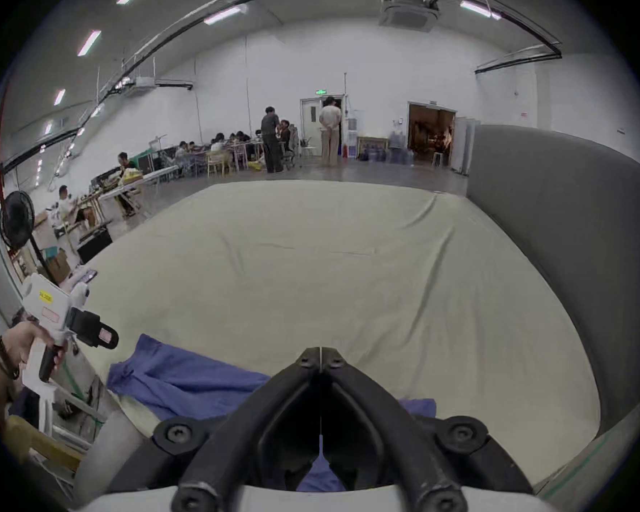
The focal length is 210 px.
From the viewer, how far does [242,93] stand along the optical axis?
18.152ft

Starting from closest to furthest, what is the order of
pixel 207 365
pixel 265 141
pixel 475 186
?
1. pixel 207 365
2. pixel 475 186
3. pixel 265 141

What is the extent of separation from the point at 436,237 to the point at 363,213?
31.0cm

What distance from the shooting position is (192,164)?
197.84 inches

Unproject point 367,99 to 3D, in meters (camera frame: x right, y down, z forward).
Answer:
(1.503, -4.932, 5.117)

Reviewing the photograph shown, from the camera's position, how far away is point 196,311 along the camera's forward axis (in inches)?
15.82

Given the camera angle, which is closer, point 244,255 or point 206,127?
point 244,255

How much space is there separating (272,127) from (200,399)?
182.58 inches

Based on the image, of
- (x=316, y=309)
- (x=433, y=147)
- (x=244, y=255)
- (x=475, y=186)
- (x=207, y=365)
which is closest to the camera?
(x=207, y=365)

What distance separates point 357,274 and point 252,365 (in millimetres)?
320

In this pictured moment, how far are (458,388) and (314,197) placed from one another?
38.60 inches

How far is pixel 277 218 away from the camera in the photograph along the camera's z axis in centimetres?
81.3

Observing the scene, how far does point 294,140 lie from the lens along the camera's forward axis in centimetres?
446.7

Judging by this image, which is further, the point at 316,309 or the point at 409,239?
the point at 409,239

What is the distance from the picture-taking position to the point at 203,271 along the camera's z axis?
0.526 meters

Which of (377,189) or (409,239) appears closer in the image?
(409,239)

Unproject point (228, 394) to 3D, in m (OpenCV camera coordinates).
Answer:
(-0.139, 0.209, 0.244)

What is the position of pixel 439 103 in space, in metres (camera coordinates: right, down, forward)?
(3.774, -4.847, 4.583)

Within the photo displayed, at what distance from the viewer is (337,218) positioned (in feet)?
2.577

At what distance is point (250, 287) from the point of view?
0.470m

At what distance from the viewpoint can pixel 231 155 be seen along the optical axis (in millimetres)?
4886

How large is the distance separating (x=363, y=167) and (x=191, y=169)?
16.681 ft

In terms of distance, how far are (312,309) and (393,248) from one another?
33.0cm
